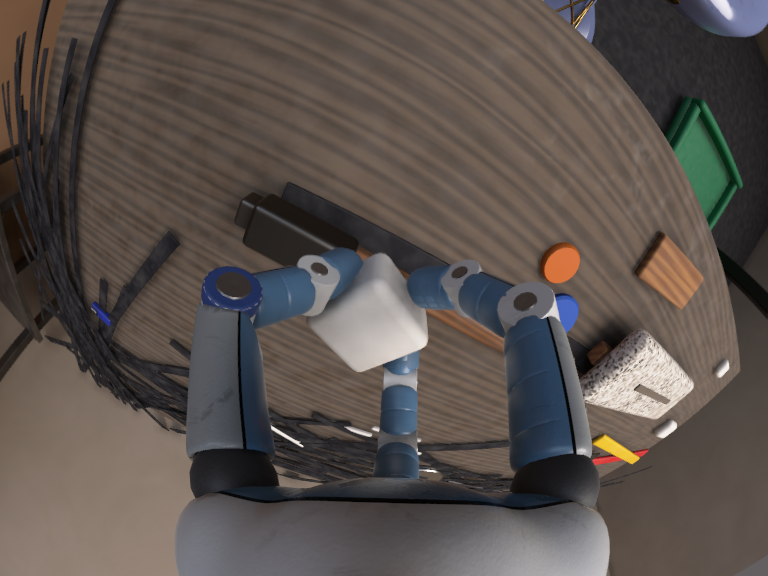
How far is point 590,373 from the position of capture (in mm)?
447

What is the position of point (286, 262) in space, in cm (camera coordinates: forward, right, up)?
(32.9, -11.3, 3.0)

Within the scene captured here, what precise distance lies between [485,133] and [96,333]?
989mm

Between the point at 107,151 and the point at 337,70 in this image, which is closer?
the point at 337,70

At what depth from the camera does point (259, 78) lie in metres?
0.263

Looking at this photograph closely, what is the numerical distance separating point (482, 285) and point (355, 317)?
49 millimetres

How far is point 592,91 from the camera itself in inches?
9.45

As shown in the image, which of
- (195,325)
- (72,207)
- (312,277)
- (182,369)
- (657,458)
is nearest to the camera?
(195,325)

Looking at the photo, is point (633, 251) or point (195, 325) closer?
point (195, 325)

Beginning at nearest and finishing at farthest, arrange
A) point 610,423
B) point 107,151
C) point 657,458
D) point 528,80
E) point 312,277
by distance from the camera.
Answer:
1. point 312,277
2. point 528,80
3. point 107,151
4. point 610,423
5. point 657,458

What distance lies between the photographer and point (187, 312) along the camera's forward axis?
0.483 metres

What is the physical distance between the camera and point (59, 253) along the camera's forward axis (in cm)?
39.5

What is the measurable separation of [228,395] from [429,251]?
13.96 inches

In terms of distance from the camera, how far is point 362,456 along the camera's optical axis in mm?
750

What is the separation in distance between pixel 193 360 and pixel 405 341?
0.081 meters

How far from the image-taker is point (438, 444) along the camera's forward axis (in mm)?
710

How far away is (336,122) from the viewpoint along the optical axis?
0.297 meters

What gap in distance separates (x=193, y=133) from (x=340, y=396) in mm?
549

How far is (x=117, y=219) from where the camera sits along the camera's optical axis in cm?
37.0

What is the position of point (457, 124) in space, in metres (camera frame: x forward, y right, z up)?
(0.291, 0.083, 0.184)

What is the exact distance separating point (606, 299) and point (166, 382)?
103.8 cm

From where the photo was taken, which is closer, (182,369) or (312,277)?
(312,277)

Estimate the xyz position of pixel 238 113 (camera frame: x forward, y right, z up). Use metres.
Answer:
(0.287, -0.178, 0.213)
